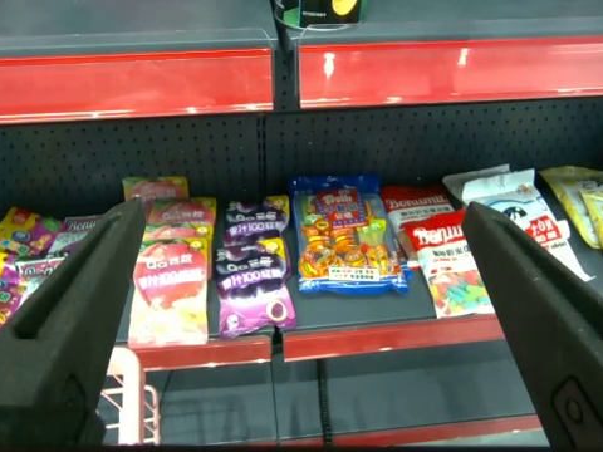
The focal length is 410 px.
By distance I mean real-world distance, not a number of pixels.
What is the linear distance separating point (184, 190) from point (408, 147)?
42.1 centimetres

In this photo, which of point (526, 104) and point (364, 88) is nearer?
point (364, 88)

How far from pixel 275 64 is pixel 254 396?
31.87 inches

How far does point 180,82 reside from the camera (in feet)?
0.897

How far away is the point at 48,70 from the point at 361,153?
571 mm

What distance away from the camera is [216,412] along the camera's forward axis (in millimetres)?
891

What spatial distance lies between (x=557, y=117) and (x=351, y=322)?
54.5 cm

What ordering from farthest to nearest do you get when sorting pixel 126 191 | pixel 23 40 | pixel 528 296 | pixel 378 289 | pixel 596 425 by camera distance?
1. pixel 126 191
2. pixel 378 289
3. pixel 23 40
4. pixel 528 296
5. pixel 596 425

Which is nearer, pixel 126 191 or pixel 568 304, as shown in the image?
pixel 568 304

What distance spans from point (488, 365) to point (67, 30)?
3.552 ft

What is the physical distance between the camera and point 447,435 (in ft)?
3.062

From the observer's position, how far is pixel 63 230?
2.292 feet

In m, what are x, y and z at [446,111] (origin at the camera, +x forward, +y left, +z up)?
(0.726, -0.250, 0.198)

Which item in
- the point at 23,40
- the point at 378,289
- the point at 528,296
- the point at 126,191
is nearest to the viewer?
the point at 528,296

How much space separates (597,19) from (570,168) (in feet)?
2.061

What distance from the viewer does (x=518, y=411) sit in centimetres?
97.3

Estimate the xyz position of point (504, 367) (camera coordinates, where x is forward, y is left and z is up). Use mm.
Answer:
(1028, -495, -346)

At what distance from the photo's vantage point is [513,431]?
0.977 meters

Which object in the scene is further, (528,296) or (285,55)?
(285,55)

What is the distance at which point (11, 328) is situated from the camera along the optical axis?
0.251 feet

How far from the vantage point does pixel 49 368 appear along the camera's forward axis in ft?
0.229

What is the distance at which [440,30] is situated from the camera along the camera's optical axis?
289 mm

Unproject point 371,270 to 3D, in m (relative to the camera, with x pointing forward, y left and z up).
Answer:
(0.633, -0.106, -0.068)
